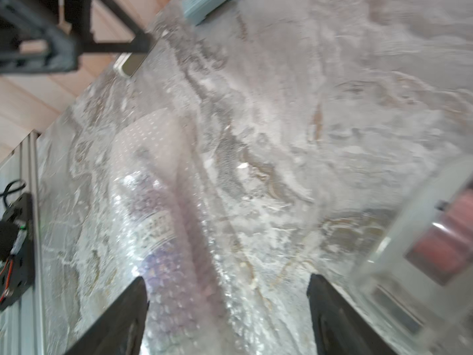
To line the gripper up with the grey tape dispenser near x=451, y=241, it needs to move 5.4 inches to the right.
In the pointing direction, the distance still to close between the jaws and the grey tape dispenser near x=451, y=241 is 1.6 inches.
